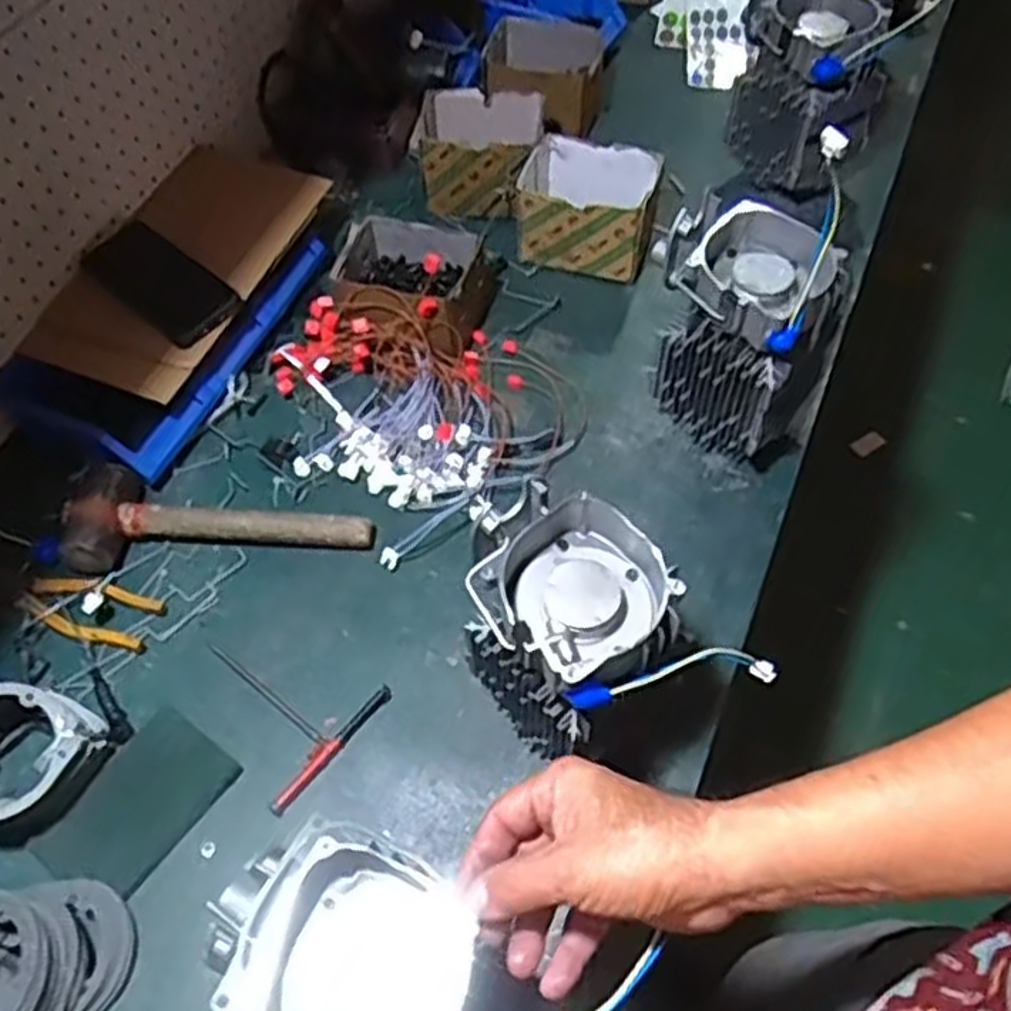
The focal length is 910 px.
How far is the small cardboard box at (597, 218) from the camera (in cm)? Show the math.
Edge pixels: (515, 192), (654, 218)
Physical span ≈ 15.6 cm
Span in pixels = √((654 − 515)² + (218 − 192)²) = 141 px
Distance = focal length × physical span ÷ span in pixels = 910 × 15.6 ÷ 141 = 100.7 cm
